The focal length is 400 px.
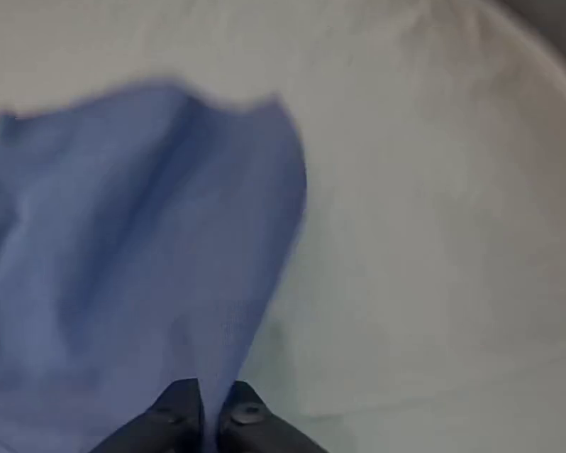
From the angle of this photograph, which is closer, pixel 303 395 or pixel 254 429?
pixel 254 429

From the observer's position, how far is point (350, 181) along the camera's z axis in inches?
8.56

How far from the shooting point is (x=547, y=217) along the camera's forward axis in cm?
25.0

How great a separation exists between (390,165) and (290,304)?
112 millimetres

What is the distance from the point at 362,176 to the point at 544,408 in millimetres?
161

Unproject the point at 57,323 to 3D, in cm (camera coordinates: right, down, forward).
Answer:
(-7.6, 3.4, 12.1)

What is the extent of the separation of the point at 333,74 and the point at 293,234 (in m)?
0.153

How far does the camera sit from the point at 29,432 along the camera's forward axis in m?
0.101

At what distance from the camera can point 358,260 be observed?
18.9cm

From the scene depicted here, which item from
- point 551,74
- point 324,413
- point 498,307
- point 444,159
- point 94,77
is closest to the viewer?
point 324,413

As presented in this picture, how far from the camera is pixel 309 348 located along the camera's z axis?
0.522 feet

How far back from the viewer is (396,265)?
194 mm

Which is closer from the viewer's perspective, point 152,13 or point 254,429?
point 254,429

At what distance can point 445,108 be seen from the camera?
0.951 feet

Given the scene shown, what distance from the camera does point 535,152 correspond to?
294mm

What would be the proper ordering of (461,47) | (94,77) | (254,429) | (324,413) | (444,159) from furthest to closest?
(461,47) > (444,159) > (94,77) > (324,413) > (254,429)

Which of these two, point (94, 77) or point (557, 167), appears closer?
point (94, 77)

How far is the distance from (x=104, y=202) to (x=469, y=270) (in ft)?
0.599

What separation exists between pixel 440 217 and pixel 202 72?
171 mm

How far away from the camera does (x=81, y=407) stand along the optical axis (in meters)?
0.110

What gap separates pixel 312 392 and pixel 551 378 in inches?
5.42

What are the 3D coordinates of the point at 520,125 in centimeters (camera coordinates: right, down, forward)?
(21.2, -8.5, 31.2)

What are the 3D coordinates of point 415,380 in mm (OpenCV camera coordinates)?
(59, 66, 162)
